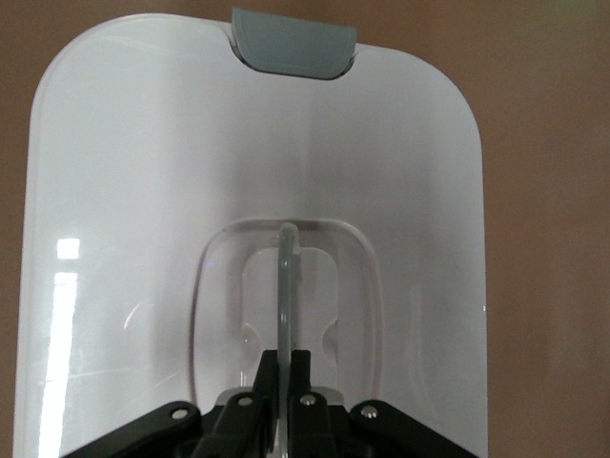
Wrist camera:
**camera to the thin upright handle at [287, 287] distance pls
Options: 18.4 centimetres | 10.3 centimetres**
18.4 centimetres

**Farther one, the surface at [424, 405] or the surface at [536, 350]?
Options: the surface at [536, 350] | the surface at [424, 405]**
the surface at [536, 350]

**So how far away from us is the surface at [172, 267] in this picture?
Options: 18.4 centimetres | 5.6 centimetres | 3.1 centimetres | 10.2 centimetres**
18.4 centimetres

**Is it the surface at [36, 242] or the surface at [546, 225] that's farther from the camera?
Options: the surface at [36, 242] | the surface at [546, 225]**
the surface at [546, 225]

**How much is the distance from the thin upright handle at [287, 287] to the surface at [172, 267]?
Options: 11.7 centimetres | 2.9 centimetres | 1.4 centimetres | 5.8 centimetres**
5.8 centimetres

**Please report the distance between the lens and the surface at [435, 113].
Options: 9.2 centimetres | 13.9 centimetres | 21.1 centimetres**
21.1 centimetres

